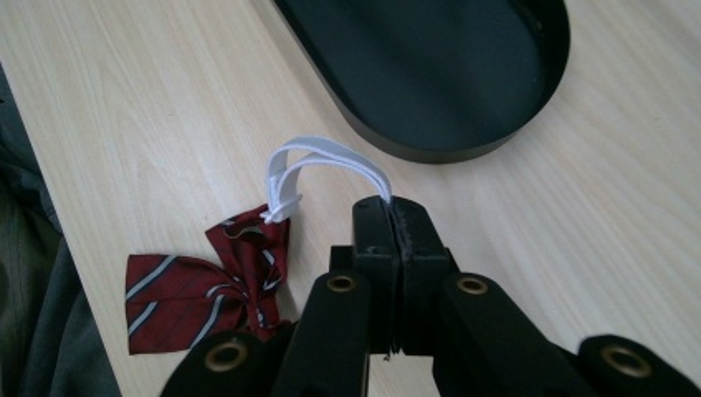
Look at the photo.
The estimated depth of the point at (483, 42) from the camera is 252mm.
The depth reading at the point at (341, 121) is 250mm.
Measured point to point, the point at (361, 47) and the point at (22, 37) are 270mm apart.
